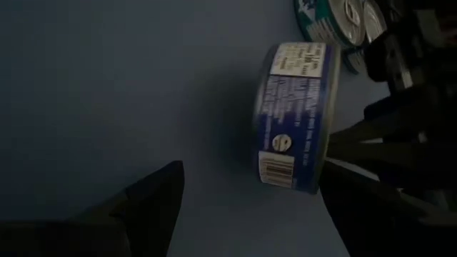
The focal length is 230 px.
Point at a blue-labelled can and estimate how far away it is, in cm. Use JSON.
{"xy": [300, 71], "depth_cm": 10.5}
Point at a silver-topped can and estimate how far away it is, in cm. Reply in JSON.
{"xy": [329, 18], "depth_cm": 21.4}
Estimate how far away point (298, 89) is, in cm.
10.2
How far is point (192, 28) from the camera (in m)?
0.147
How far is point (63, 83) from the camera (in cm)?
9.8
